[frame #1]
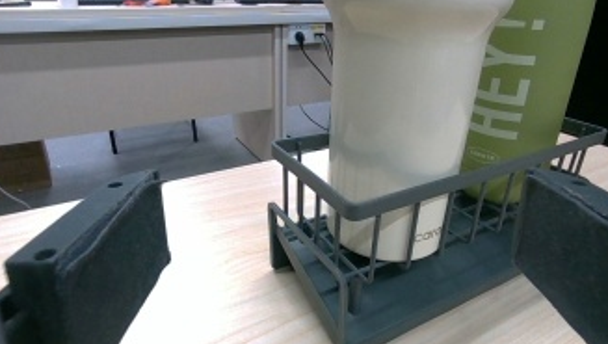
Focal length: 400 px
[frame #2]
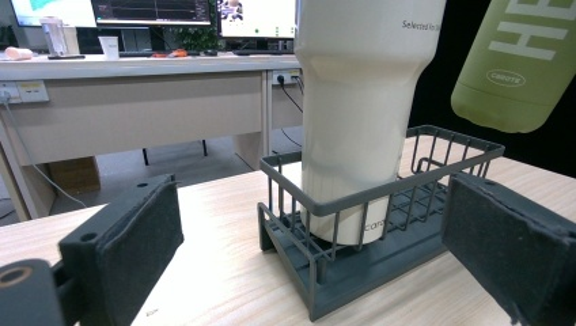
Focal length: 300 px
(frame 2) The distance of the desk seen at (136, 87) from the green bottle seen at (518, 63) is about 142cm.
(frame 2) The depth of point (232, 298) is 24cm.
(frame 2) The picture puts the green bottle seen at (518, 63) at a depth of 20cm.
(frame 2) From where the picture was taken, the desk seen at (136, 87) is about 132cm away.
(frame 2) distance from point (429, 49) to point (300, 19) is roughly 8cm
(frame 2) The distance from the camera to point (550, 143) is 79cm.
